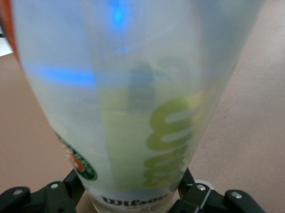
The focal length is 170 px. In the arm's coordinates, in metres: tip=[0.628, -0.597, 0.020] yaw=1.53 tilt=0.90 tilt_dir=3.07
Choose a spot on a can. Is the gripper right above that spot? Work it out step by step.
Can: pixel (133, 111)
Going straight down, the gripper lands at: (133, 181)
Error right in the image ~ 0.004 m
Error up in the image ~ -0.034 m (measured in the arm's xy plane; from this camera angle, the point appears above the landing spot)
Image right, in the arm's axes = (cos(yaw), sin(yaw)) = (cos(1.53), sin(1.53)) = (0.041, 0.999)
Image up, in the arm's axes = (-sin(yaw), cos(yaw)) = (-0.999, 0.041)
Move = error right * image right + error up * image up = 0.004 * (0.041, 0.999) + (-0.034) * (-0.999, 0.041) = (0.034, 0.003) m
New position = tip + move = (0.628, -0.597) + (0.034, 0.003) = (0.662, -0.594) m
Length of the move = sqrt(0.034**2 + 0.003**2) = 0.034 m
Lined up (within 0.02 m)? 0.034 >= 0.02, so no
